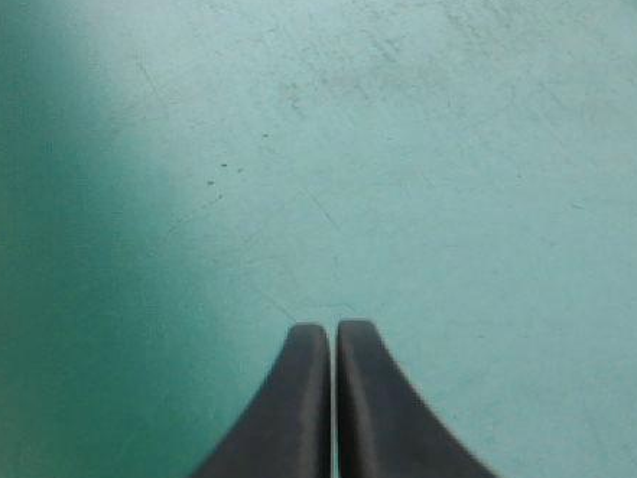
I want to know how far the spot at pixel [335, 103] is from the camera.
16.1 in
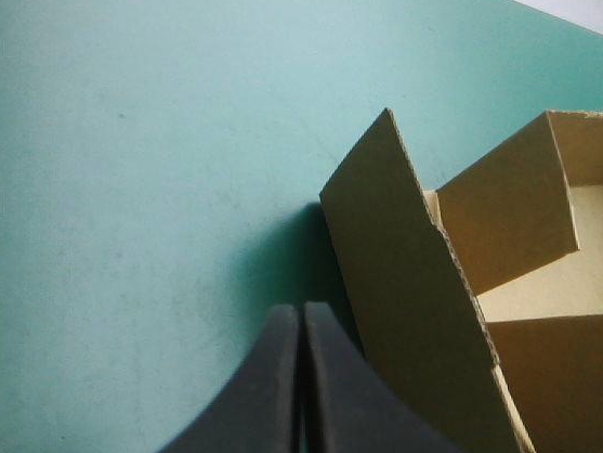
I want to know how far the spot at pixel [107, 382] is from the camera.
9.5 in
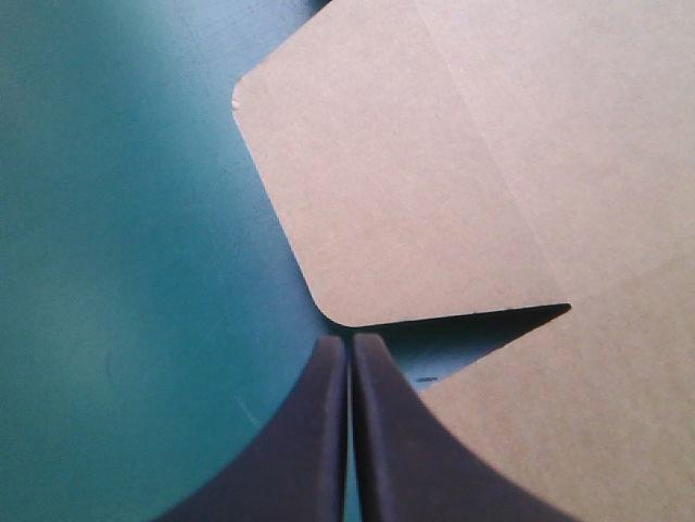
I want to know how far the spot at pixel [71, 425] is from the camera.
10.6 in
